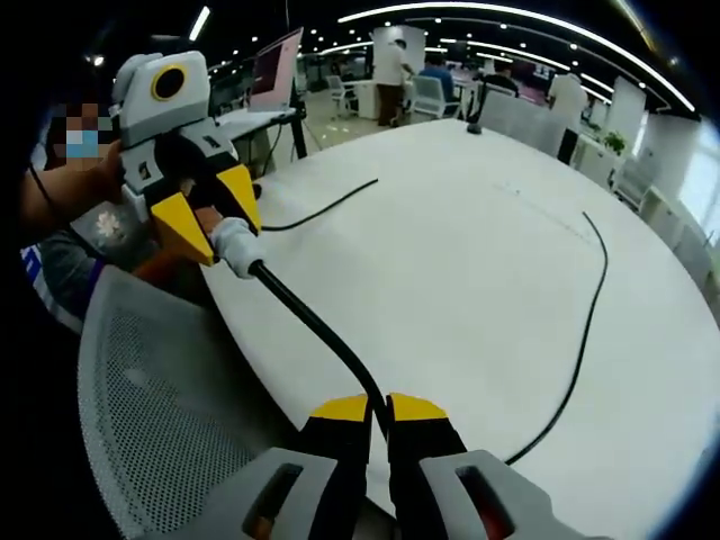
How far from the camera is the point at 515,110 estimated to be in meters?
0.761

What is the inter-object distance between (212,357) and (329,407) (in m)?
0.228

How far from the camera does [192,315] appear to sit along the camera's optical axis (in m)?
0.257

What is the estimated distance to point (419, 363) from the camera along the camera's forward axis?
0.225 m

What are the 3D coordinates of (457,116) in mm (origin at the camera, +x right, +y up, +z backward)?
(1111, 2087, -2377)

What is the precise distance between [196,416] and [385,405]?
0.190 meters

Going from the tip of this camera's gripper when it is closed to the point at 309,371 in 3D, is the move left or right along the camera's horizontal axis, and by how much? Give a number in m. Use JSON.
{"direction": "left", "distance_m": 0.065}

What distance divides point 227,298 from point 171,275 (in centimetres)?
19.3

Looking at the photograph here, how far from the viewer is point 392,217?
14.99 inches

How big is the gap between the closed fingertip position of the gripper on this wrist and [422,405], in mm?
43

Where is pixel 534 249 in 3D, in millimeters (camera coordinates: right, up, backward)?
(275, 51, -328)

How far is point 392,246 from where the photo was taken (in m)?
0.335

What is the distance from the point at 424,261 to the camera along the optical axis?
0.314 m

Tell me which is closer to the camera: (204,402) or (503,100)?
(204,402)

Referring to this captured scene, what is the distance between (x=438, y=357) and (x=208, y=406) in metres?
0.244

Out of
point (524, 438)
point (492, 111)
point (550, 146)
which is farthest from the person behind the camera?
point (492, 111)

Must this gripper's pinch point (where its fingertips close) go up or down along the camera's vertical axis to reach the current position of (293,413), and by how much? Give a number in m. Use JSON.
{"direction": "down", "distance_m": 0.067}

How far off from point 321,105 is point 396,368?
5.398m

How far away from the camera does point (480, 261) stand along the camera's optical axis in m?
0.312

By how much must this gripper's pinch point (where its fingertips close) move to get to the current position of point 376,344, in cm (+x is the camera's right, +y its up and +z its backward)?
(0.2, -0.6, -11.5)

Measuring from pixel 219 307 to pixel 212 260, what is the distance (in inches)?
8.77

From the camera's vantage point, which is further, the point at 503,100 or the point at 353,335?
the point at 503,100

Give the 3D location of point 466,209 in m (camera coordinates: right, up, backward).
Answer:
(0.174, 0.127, -0.396)

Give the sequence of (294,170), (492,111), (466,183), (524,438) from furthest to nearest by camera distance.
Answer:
(492,111), (294,170), (466,183), (524,438)

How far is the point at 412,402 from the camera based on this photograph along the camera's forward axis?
0.302 feet

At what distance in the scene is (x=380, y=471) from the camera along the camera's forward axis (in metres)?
0.158

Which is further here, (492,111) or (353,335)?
(492,111)
